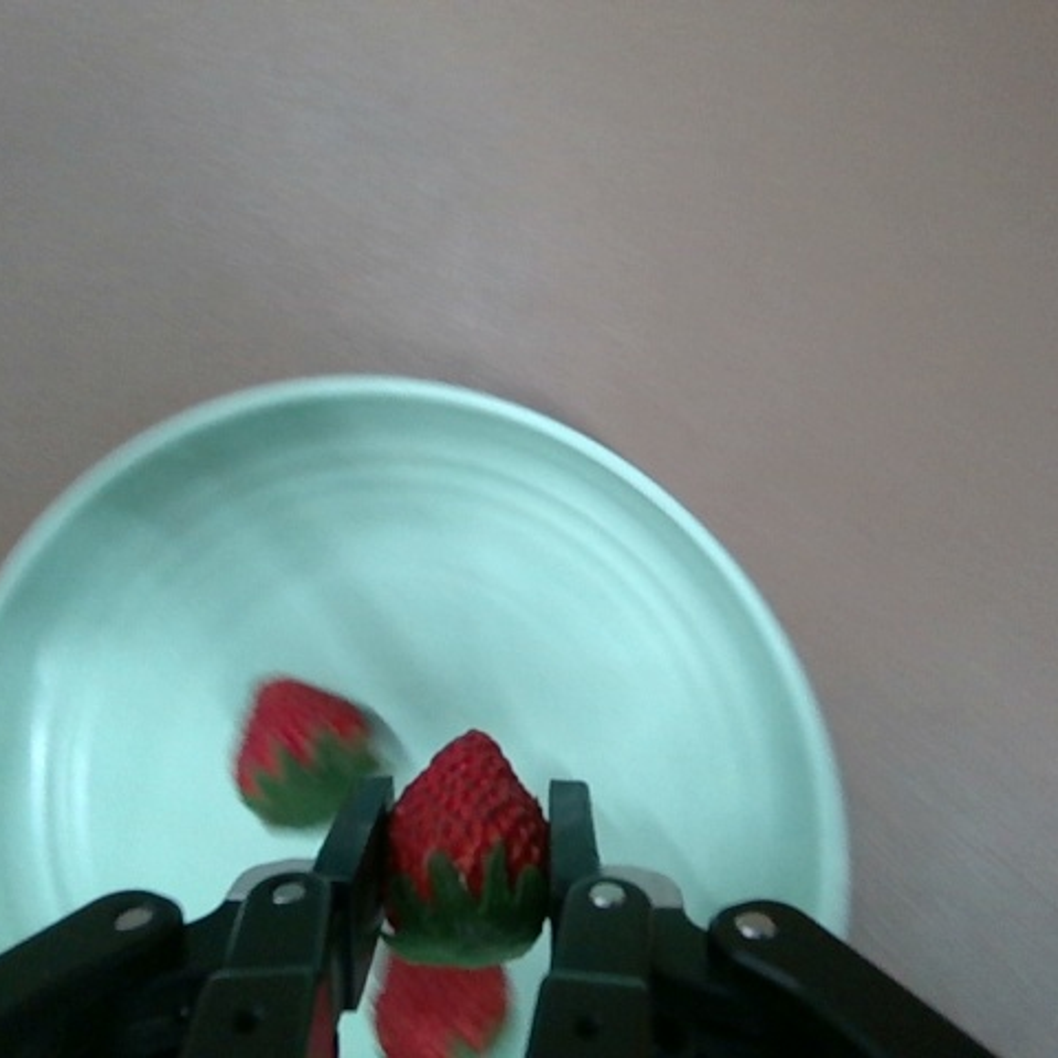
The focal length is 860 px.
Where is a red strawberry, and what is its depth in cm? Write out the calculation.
Position in the image: (468, 832)
Edges: (467, 732), (467, 966)
Size in the image = 966 - 732 = 234 px
Actual size: about 3.7 cm
Depth = focal length * actual size / size in the image = 860 * 3.7 / 234 = 13.6 cm
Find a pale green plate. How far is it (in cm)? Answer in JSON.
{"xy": [424, 549], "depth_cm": 19.8}
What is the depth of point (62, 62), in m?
0.214
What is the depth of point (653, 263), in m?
0.198
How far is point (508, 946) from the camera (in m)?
0.131
